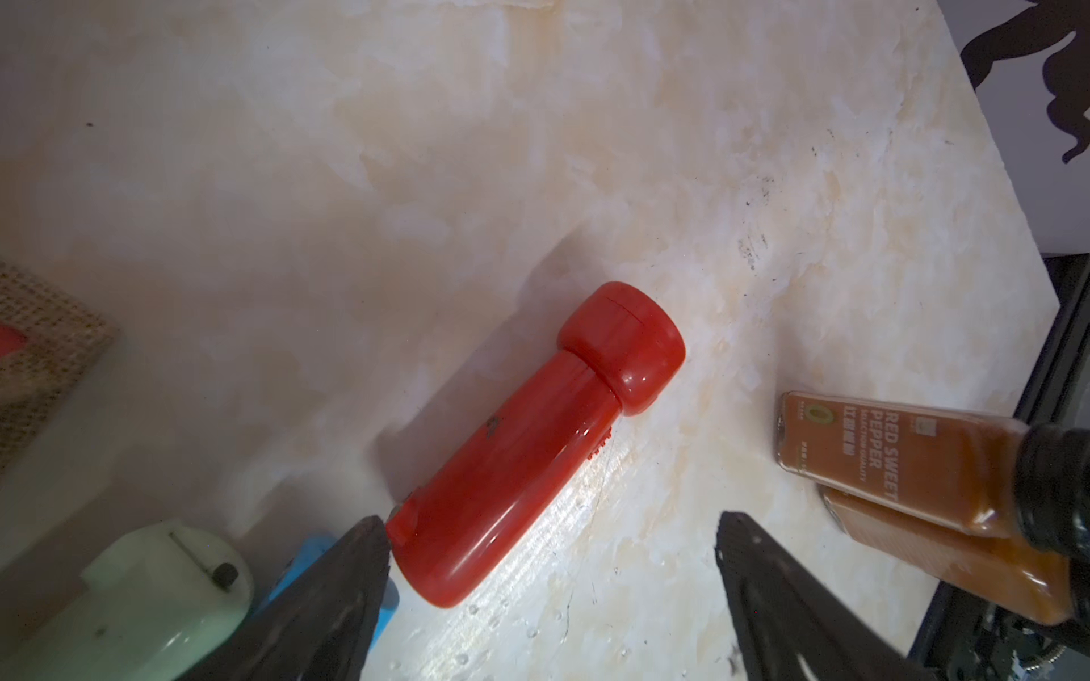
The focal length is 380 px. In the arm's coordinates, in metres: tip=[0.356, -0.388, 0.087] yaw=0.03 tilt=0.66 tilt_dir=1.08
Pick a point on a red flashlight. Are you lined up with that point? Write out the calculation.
Red flashlight: pixel (530, 447)
Spot straight below the gripper: (511, 497)
Error right in the picture ≈ 0.006 m
Error up in the picture ≈ 0.015 m
Picture right, in the arm's axes = (cos(yaw), sin(yaw)) = (cos(0.03), sin(0.03)) = (1.000, 0.030)
Picture up, in the arm's axes = (-sin(yaw), cos(yaw)) = (-0.030, 1.000)
Move = error right · picture right + error up · picture up = 0.006 · (1.000, 0.030) + 0.015 · (-0.030, 1.000) = (0.006, 0.015) m
Target = tip + move = (0.356, -0.388) + (0.006, 0.015) = (0.362, -0.373) m
Length of the move = √(0.006² + 0.015²) = 0.016 m
Lined up (within 0.02 m)? 0.016 < 0.02, so yes
